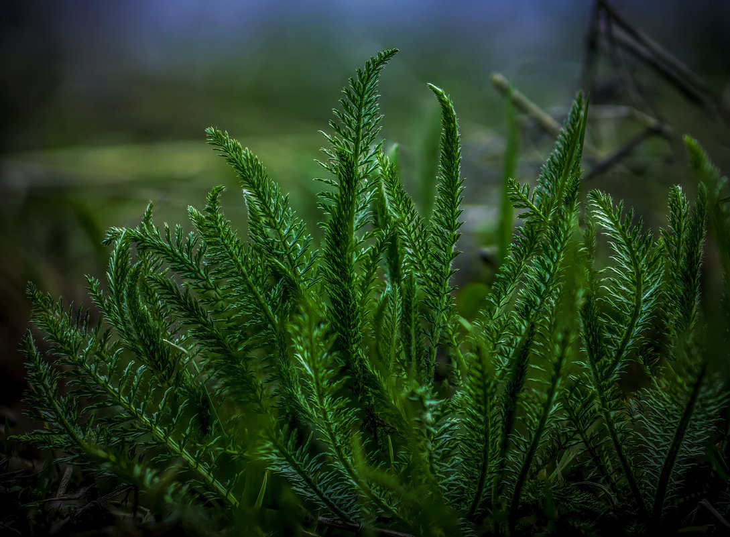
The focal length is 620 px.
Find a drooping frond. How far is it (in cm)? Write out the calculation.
Position in the image: (444, 230)
Edge pixels: (428, 377), (450, 99)
Span in the image = sqrt((450 - 428)^2 + (377 - 99)^2) = 279 px
Real span: about 9.0 cm
Distance from the camera = focal length * real span / span in the image = 620 * 9.0 / 279 = 20.0 cm
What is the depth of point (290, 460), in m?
0.190
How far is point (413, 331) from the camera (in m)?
0.207
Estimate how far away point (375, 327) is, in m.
0.213
